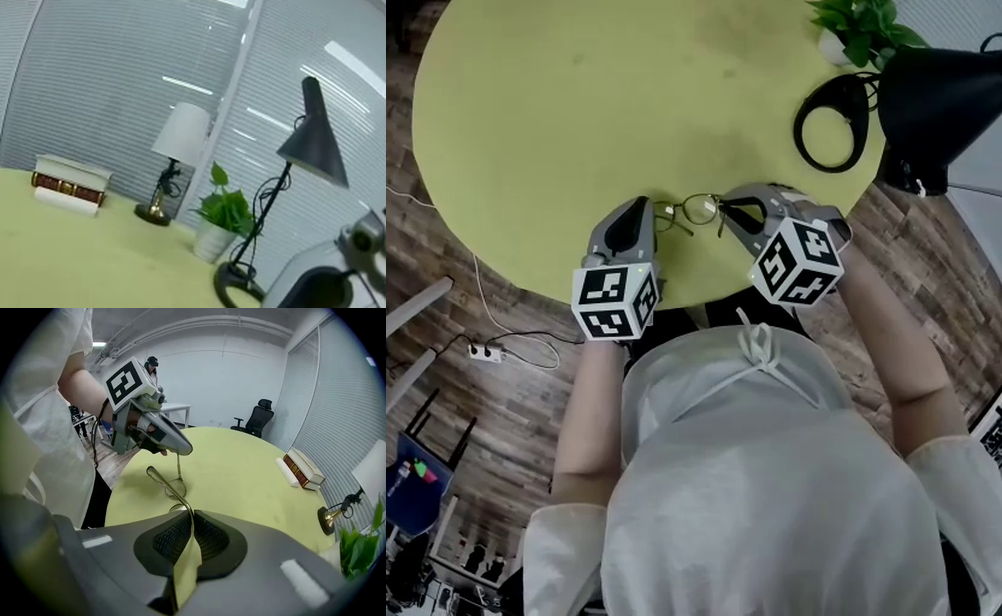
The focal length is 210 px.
**Question:** depth from camera for the small white lamp @ x=175, y=148
In cm, please.
**Answer:** ~63.0cm.

**Question:** depth from camera for point x=164, y=89
In cm, please.
**Answer:** ~97.2cm.

**Question:** depth from camera for point x=14, y=137
In cm, please.
**Answer:** ~90.2cm.

**Question:** depth from camera for point x=125, y=49
In cm, please.
**Answer:** ~97.5cm.

